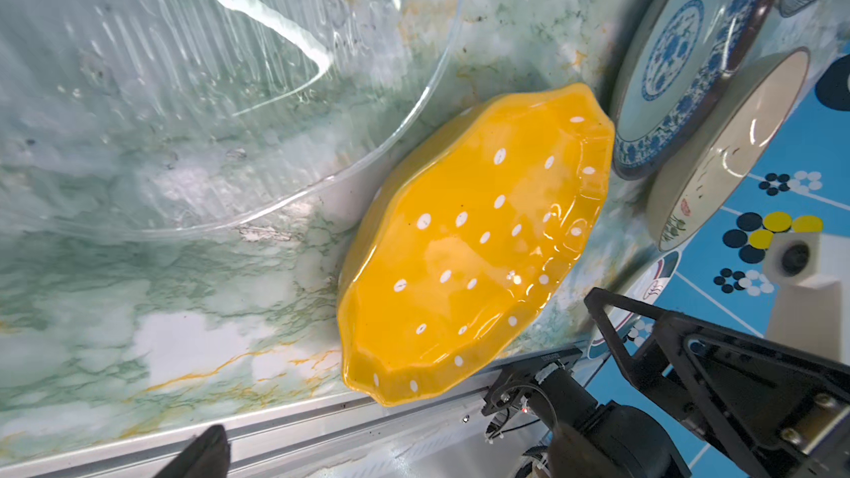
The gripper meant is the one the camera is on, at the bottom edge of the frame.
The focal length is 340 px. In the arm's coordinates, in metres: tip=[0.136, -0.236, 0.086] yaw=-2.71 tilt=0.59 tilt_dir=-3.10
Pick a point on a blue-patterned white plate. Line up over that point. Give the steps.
Blue-patterned white plate: pixel (710, 6)
Going straight down, the gripper lands at: (285, 269)
Gap right in the image ≈ 0.294 m
Gap up in the image ≈ 0.077 m
Image right, in the arm's axes = (cos(yaw), sin(yaw)) = (cos(-2.71), sin(-2.71)) = (-0.908, -0.418)
Image up, in the arm's axes = (-sin(yaw), cos(yaw)) = (0.418, -0.908)
Move = gap right * image right + gap up * image up = 0.294 * (-0.908, -0.418) + 0.077 * (0.418, -0.908) = (-0.235, -0.193) m
Target = tip + move = (0.136, -0.236) + (-0.235, -0.193) = (-0.099, -0.429) m
Distance to move = sqrt((-0.235)^2 + (-0.193)^2) = 0.304 m
Lined up before moving (within 0.02 m)? 0.304 >= 0.02, so no
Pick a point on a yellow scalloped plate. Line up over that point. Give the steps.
Yellow scalloped plate: pixel (472, 239)
Going straight down, the gripper lands at: (285, 269)
Gap right in the image ≈ 0.104 m
Gap up in the image ≈ -0.020 m (measured in the arm's xy plane; from this camera angle, the point appears above the landing spot)
Image right, in the arm's axes = (cos(yaw), sin(yaw)) = (cos(-2.71), sin(-2.71)) = (-0.908, -0.418)
Image up, in the arm's axes = (-sin(yaw), cos(yaw)) = (0.418, -0.908)
Move = gap right * image right + gap up * image up = 0.104 * (-0.908, -0.418) + (-0.020) * (0.418, -0.908) = (-0.103, -0.025) m
Target = tip + move = (0.136, -0.236) + (-0.103, -0.025) = (0.033, -0.261) m
Distance to move = sqrt((-0.103)^2 + (-0.025)^2) = 0.106 m
Lined up before moving (within 0.02 m)? 0.106 >= 0.02, so no
